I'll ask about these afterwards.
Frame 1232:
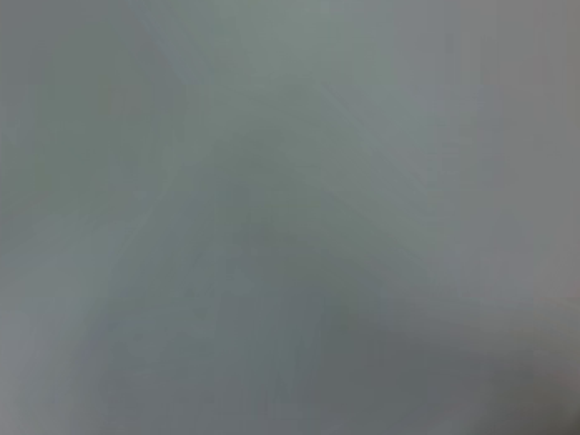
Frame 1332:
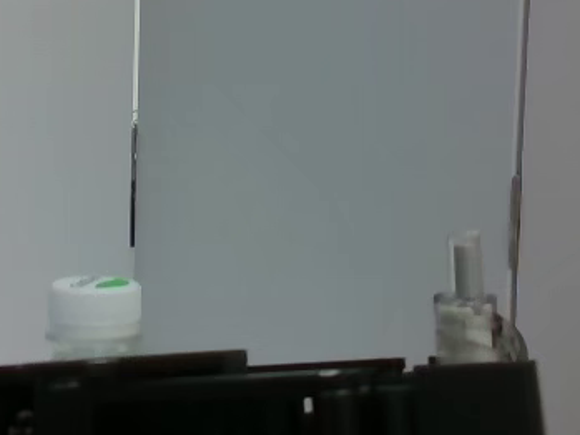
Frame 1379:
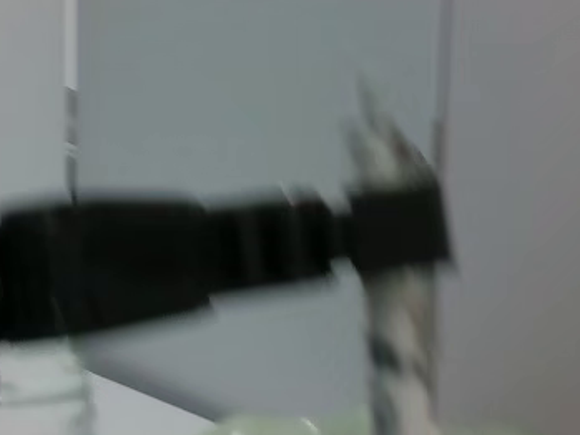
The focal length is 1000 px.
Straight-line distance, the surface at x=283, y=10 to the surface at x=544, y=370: 26 centimeters.
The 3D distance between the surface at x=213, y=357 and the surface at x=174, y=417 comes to 5 centimeters.
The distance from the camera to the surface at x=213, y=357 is 71 centimeters.
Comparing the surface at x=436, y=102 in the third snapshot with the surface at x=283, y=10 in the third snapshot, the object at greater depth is the surface at x=283, y=10 in the third snapshot.
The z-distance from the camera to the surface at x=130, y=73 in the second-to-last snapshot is 82 centimeters.
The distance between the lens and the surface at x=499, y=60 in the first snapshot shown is 20 centimeters.
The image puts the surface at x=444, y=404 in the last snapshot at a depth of 55 centimeters.
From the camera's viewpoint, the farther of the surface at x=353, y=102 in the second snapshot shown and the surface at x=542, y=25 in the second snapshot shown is the surface at x=353, y=102 in the second snapshot shown.
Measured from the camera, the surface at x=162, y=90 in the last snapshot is 73 centimeters away.
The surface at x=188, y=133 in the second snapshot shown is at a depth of 77 centimeters.
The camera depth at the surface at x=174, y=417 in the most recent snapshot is 71 centimeters.
